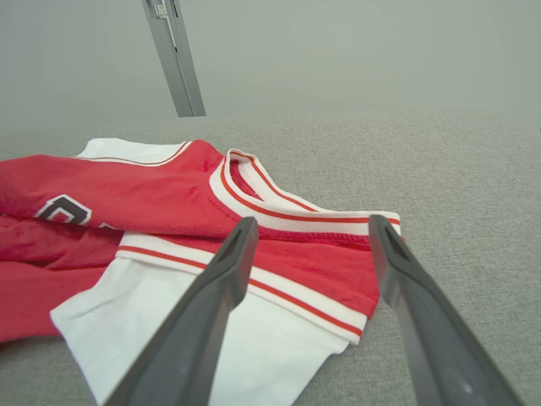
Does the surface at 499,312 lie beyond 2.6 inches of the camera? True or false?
true
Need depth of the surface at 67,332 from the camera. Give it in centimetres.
15.8 centimetres
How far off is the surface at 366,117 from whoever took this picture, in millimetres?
384 millimetres
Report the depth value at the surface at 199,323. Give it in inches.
2.6 inches
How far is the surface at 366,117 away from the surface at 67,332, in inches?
15.2 inches
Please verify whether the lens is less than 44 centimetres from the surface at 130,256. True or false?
true
